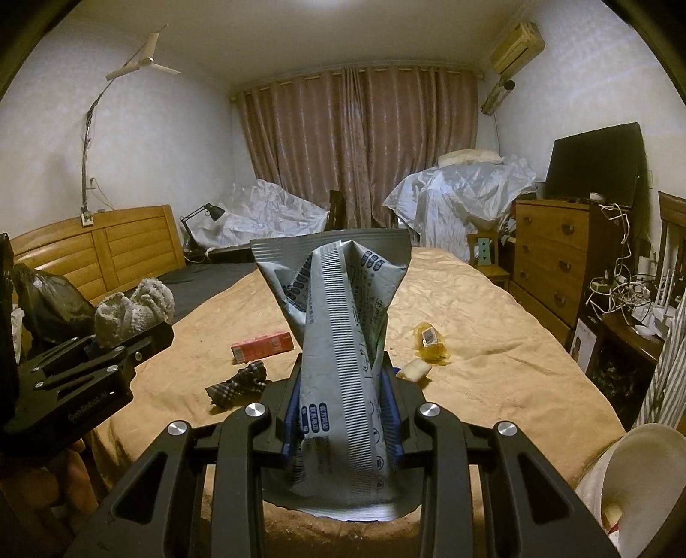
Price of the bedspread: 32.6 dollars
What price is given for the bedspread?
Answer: 32.6 dollars
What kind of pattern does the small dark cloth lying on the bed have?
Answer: A plaid or checked pattern
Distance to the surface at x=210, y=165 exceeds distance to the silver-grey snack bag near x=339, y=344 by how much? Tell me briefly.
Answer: About 201cm further away.
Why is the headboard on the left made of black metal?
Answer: It isn't; it looks like yellowish-brown wood.
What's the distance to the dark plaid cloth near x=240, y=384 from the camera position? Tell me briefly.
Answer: About 39cm from the camera.
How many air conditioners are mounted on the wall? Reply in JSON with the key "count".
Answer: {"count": 1}
